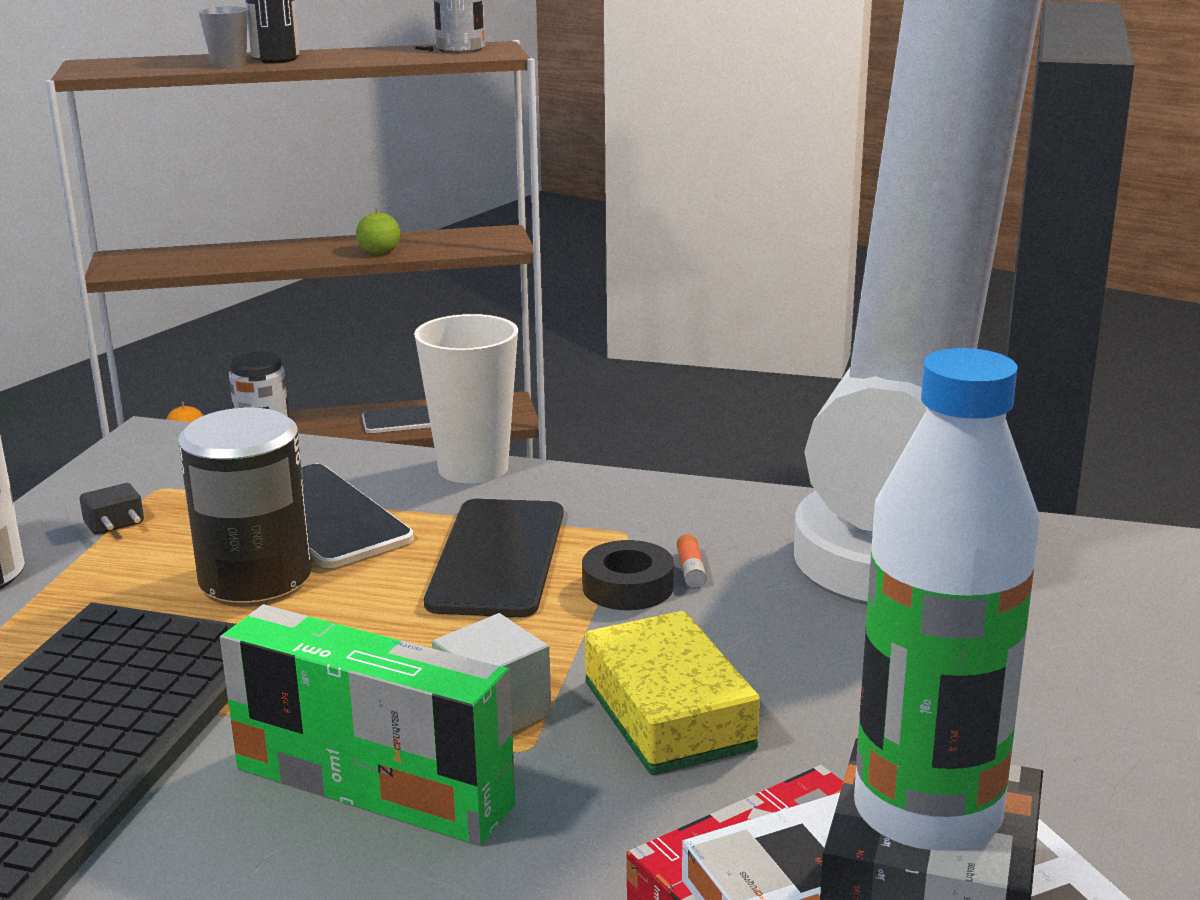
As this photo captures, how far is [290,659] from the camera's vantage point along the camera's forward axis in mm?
772

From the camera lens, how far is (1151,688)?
0.885m

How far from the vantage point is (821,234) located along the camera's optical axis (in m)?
3.338

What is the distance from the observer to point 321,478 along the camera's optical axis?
44.71 inches

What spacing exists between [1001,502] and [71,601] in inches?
27.04

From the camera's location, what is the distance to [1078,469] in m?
2.042

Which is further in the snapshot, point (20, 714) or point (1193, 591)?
point (1193, 591)

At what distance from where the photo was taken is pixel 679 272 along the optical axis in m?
3.461

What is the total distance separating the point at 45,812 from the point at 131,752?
0.058 m

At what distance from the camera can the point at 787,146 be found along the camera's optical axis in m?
3.279

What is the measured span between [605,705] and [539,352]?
5.146 ft

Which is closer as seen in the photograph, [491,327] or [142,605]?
[142,605]

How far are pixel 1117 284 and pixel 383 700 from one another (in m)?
3.622

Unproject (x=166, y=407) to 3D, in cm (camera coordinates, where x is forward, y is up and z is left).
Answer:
(336.1, 9.4, 95.4)

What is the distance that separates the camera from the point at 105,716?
84.3 cm

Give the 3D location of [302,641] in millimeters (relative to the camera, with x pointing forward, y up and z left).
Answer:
(782, -98, 152)

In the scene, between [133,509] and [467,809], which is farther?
[133,509]
